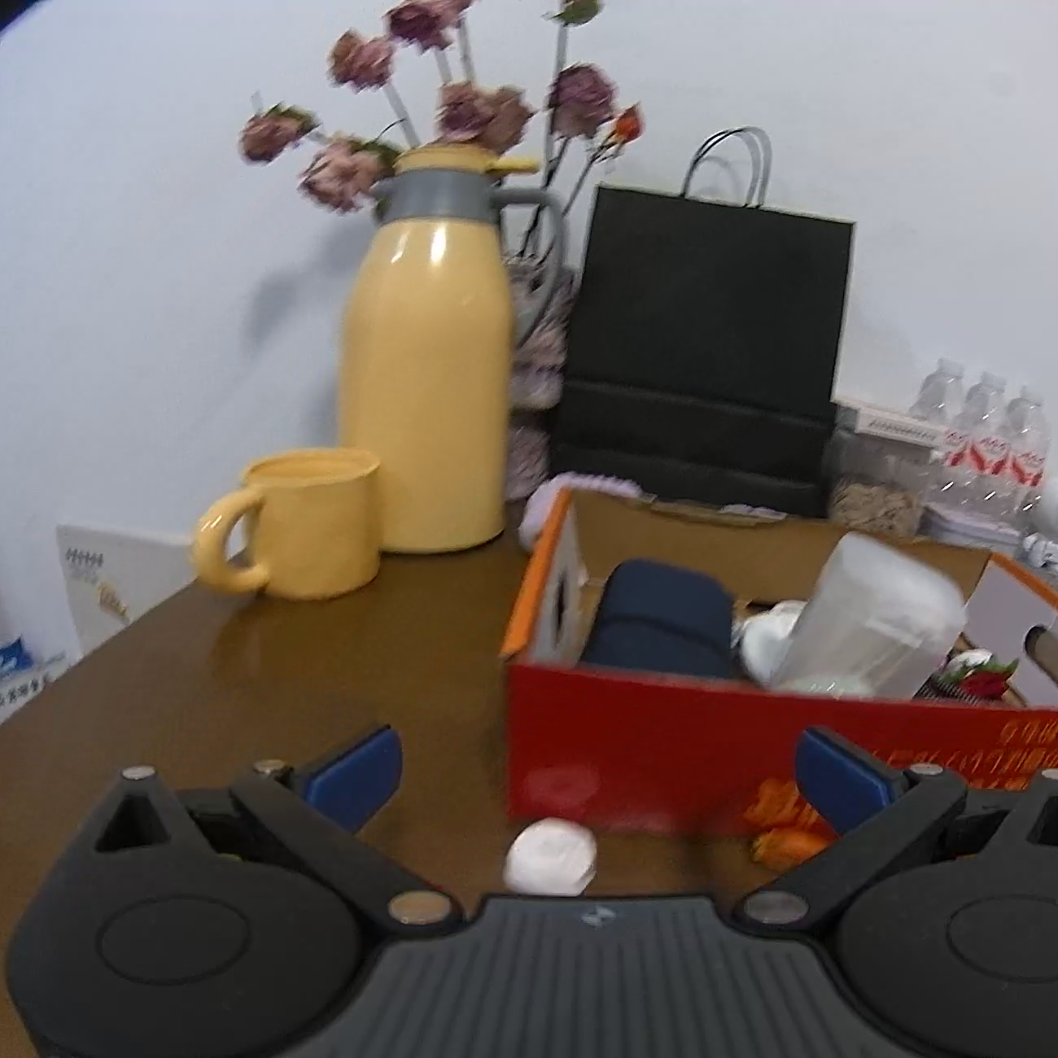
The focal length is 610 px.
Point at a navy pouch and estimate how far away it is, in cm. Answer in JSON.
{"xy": [655, 619], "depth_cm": 28.3}
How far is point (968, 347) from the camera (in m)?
0.57
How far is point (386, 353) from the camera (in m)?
0.38
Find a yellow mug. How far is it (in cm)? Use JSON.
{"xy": [306, 522], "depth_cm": 32.9}
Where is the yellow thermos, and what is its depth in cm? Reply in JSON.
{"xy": [428, 357], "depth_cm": 38.4}
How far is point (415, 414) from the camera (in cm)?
39.5
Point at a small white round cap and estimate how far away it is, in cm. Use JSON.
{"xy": [551, 855], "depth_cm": 18.1}
